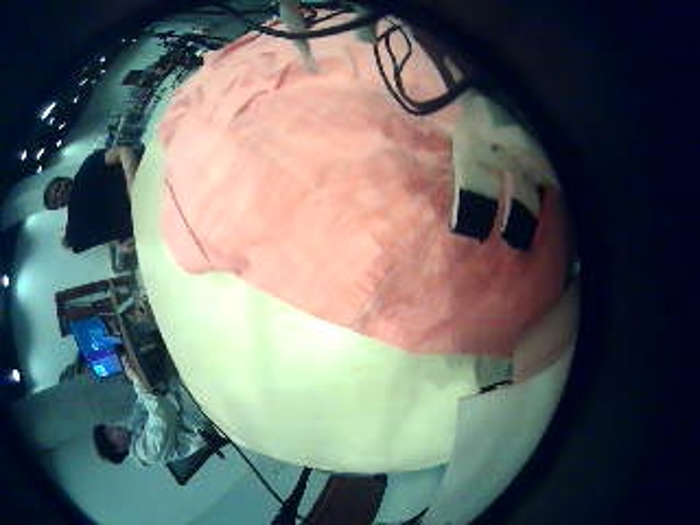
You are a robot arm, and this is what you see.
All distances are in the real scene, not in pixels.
1. How distant is the spot at pixel x=307, y=274 from the spot at pixel x=300, y=322?
About 3.6cm, straight-line.
2. So how far away from us is the spot at pixel x=307, y=274 in this picture?
10.8cm from the camera.
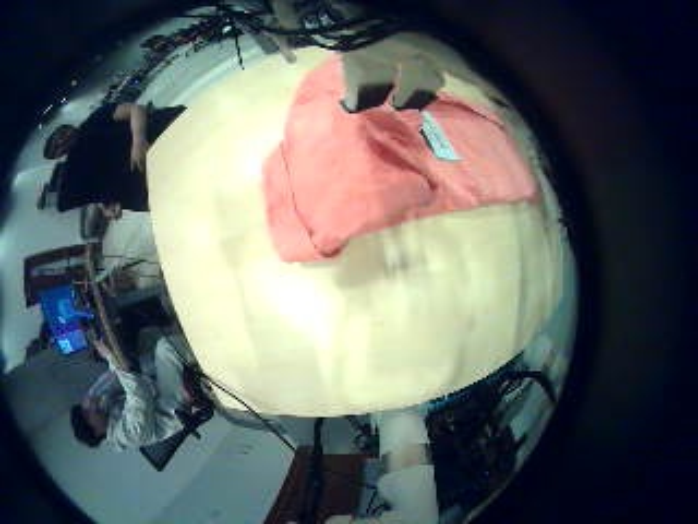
3. How distant is the spot at pixel x=330, y=407 from the spot at pixel x=142, y=223?
About 245.7cm, straight-line.
4. So how far away from us is the spot at pixel x=395, y=359 in this picture?
20.4cm from the camera.
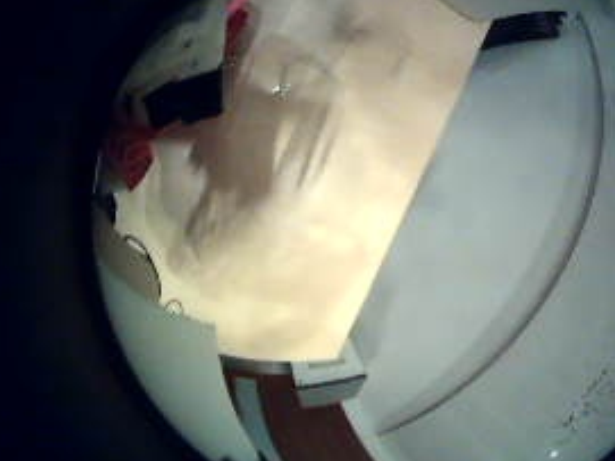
5. How distant is the spot at pixel x=411, y=248 from the spot at pixel x=305, y=341?
About 59.9cm, straight-line.
6. So how far away from us is the spot at pixel x=475, y=225 in this picture?
35.1cm from the camera.
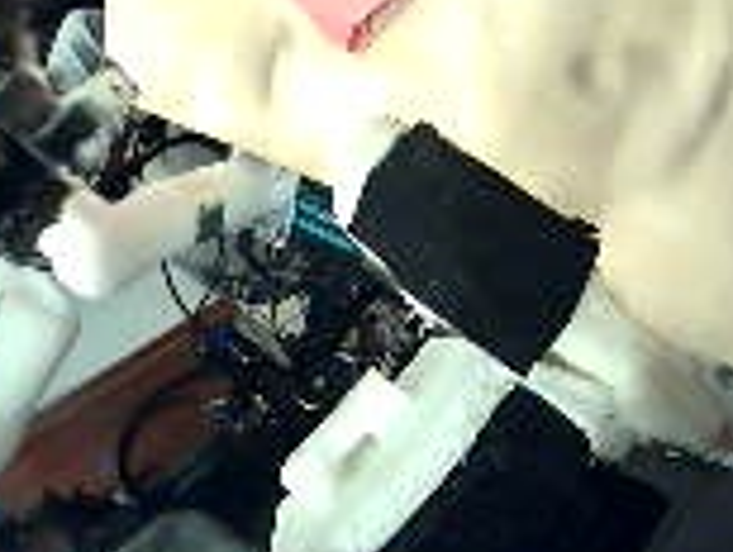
7. How distant is the spot at pixel x=587, y=164 from the spot at pixel x=78, y=287?
About 49.7cm, straight-line.
8. So how far away from us is the spot at pixel x=78, y=287 in this picture?
29.3cm from the camera.
